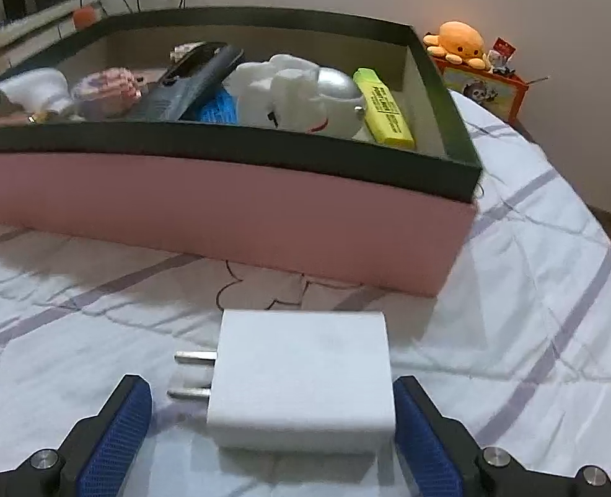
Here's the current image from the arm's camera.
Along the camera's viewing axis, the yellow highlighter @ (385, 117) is 22.3 centimeters out.
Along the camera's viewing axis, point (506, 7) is 97.0 centimeters out.
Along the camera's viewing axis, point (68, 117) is 19.3 centimeters out.
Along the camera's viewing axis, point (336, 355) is 10.4 centimeters out.
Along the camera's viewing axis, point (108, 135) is 11.9 centimeters out.
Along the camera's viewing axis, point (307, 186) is 12.2 centimeters out.
